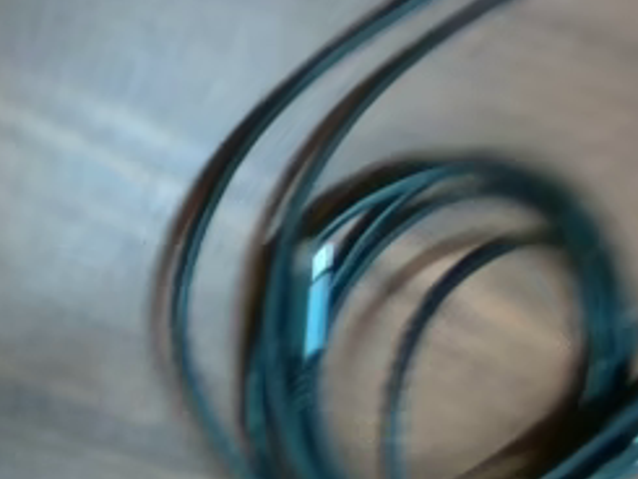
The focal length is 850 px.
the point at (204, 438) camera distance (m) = 0.216
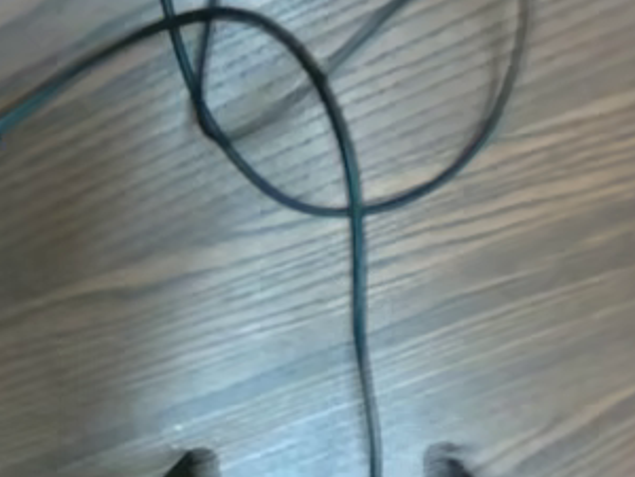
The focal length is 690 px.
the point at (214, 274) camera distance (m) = 0.320
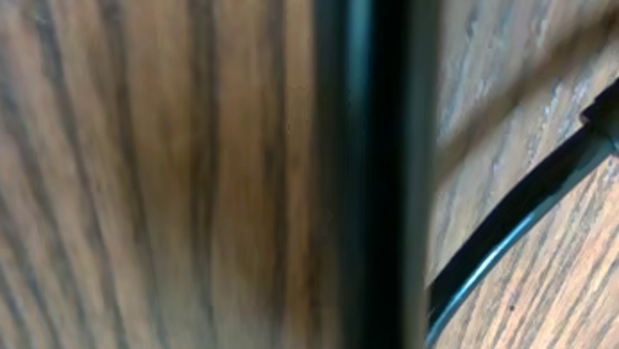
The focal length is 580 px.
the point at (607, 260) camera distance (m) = 0.100
